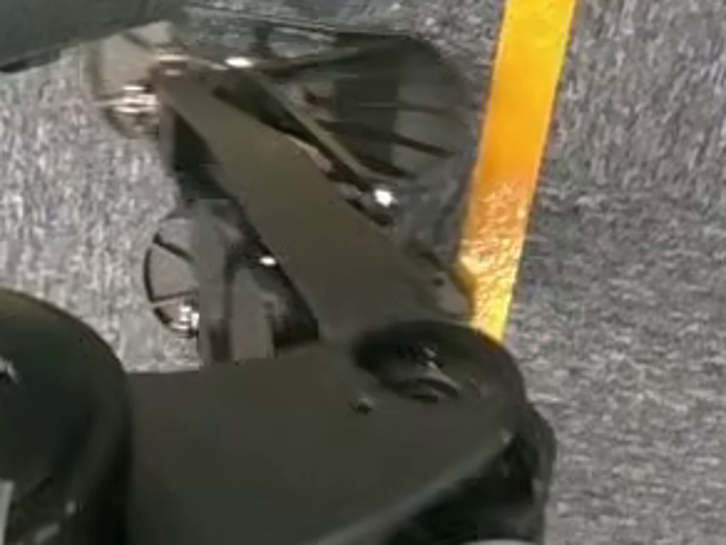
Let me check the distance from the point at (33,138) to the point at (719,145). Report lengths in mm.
378
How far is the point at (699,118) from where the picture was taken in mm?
562
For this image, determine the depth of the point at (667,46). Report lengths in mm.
545
